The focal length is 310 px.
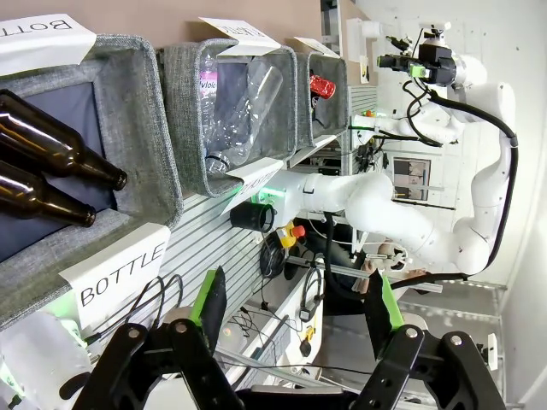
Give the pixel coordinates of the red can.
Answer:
[320,85]

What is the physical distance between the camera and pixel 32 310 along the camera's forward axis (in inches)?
7.96

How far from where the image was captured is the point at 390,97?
110.93 inches

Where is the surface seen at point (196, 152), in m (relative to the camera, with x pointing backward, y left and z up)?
(-0.394, 0.102, 0.075)

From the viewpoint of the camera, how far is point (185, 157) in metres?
0.409

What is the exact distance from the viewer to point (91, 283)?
0.835ft

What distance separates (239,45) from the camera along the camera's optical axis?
1.346 feet

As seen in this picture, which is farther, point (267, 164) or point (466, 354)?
point (267, 164)

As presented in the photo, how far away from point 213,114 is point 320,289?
1.026 m

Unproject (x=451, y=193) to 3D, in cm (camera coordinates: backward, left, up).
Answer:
(-298.9, -193.4, 17.4)

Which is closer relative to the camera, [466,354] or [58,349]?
[466,354]

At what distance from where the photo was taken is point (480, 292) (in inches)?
128.88

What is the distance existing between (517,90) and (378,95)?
1546 mm

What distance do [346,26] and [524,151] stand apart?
2442mm

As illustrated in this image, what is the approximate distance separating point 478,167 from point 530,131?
2.472ft

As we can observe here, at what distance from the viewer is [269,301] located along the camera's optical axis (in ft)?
3.600

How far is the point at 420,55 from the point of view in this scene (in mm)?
552

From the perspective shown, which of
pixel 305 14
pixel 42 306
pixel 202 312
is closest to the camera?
pixel 202 312
